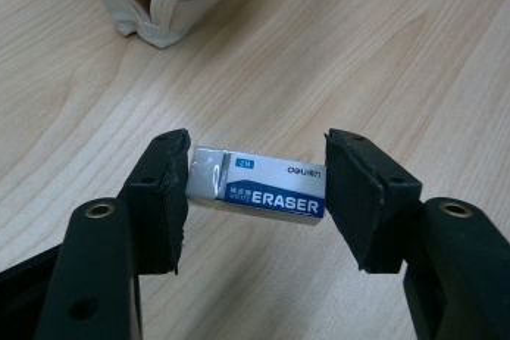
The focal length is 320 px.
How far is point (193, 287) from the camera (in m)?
0.133
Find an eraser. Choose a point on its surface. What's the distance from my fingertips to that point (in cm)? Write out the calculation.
Where the fingertips would meet: at (263, 169), depth: about 11.2 cm
Eraser: at (271, 187), depth: about 10.3 cm
Ahead = object depth - fingertip depth = 10.3 - 11.2 = -0.9 cm
Right of the fingertips: about 0.2 cm
Down from the fingertips: about 0.6 cm
Total distance = sqrt(ahead^2 + right^2 + down^2) = sqrt((-0.9)^2 + 0.2^2 + 0.6^2) = 1.1 cm
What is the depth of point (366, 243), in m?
0.081
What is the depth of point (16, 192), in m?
0.147
